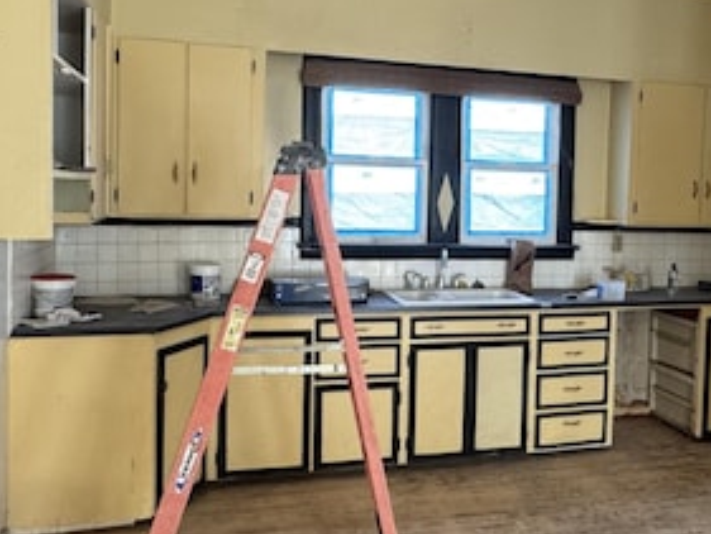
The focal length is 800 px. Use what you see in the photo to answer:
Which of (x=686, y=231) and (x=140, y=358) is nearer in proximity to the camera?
(x=140, y=358)

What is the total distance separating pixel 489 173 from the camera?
4.74 m

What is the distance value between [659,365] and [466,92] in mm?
2151

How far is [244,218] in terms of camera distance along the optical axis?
13.8 feet

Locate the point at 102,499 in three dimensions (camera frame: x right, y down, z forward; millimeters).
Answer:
(-1012, 951, 3547)

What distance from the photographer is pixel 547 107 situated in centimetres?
477

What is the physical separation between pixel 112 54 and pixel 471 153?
200 cm

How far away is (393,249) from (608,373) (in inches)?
55.4

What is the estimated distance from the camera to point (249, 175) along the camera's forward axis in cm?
415

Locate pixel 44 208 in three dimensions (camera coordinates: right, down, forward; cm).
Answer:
(-90, -18, 252)

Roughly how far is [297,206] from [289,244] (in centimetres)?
21

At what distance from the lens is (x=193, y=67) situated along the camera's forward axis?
4.04 metres

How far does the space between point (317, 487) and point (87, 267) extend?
1604 mm

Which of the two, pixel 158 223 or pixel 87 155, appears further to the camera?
pixel 158 223

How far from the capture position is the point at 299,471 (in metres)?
4.08

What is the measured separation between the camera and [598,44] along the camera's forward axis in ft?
14.6

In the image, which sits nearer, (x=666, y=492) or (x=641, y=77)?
(x=666, y=492)

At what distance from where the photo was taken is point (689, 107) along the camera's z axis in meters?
4.59

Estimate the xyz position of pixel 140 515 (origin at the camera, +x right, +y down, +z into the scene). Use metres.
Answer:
(-0.88, 1.04, 3.60)

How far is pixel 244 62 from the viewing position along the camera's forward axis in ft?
13.4

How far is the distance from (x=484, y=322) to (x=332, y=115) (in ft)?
4.73
